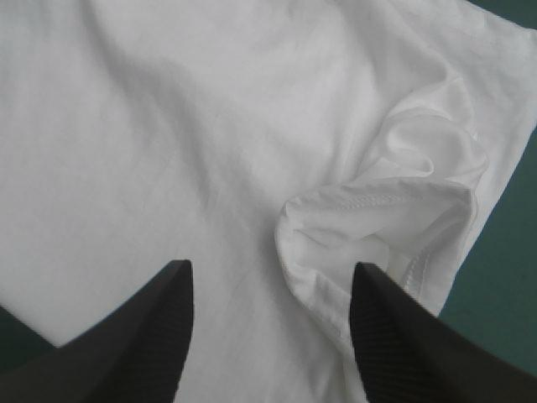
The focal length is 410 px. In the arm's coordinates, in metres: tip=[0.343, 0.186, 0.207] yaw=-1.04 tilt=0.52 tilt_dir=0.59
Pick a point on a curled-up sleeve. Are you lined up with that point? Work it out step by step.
Curled-up sleeve: at (395, 210)
Where the gripper would land: (275, 270)
Gap right in the image: about 0.064 m
Gap up in the image: about 0.033 m
Image right, in the arm's axes = (cos(yaw), sin(yaw)) = (cos(-1.04), sin(-1.04)) = (0.506, -0.862)
Image up, in the arm's axes = (-sin(yaw), cos(yaw)) = (0.862, 0.506)
Move = gap right * image right + gap up * image up = 0.064 * (0.506, -0.862) + 0.033 * (0.862, 0.506) = (0.061, -0.038) m
New position = tip + move = (0.343, 0.186) + (0.061, -0.038) = (0.404, 0.148) m
Length of the move = sqrt(0.061^2 + (-0.038)^2) = 0.072 m
Lined up (within 0.02 m)? 0.072 >= 0.02, so no
